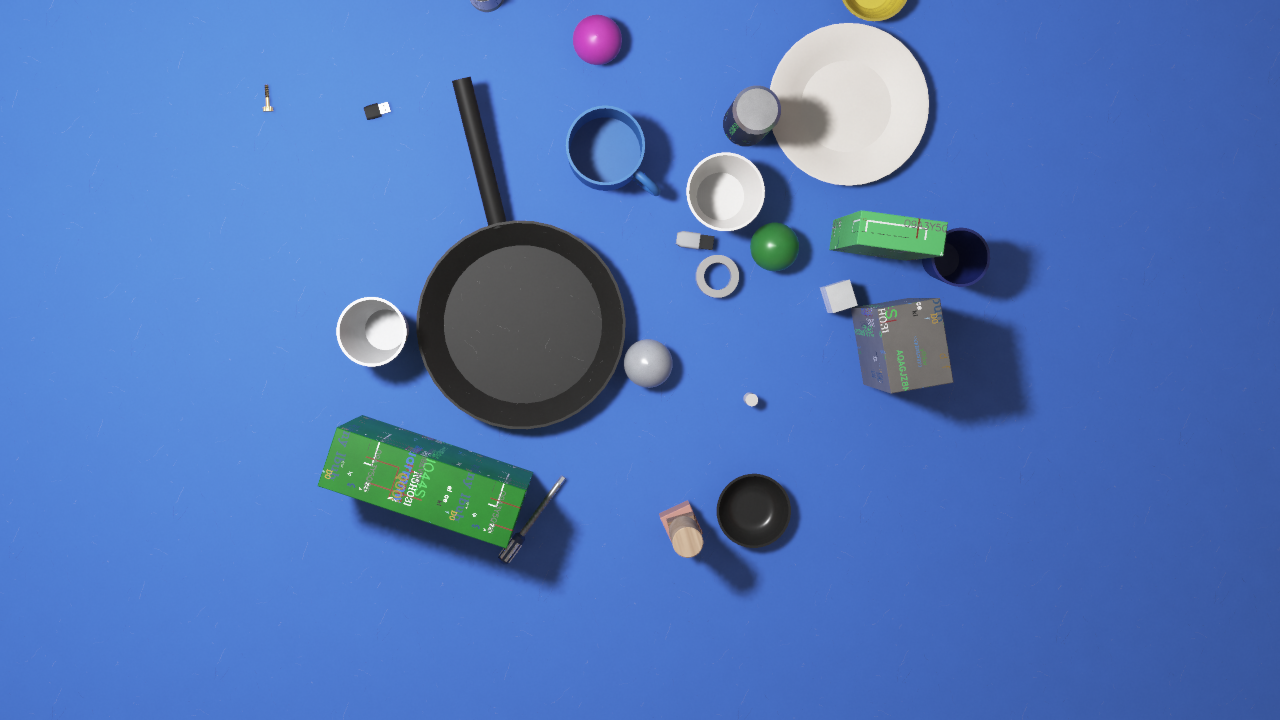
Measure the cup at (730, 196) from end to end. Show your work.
True size ≈ 8.9 cm
Edge pixels: (698, 164), (752, 218)
Apparent size = sqrt((752 - 698)^2 + (218 - 164)^2) = 76 px
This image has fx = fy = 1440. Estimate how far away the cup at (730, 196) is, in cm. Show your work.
Distance = focal length * true size / apparent size = 1440 * 8.9 / 76 = 168.6 cm
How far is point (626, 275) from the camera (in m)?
1.701
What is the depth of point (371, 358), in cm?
162.5
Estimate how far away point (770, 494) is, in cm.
170.9
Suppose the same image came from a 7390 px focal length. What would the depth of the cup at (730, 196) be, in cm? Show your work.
Distance = focal length * true size / apparent size = 7390 * 8.9 / 76 = 865.4 cm
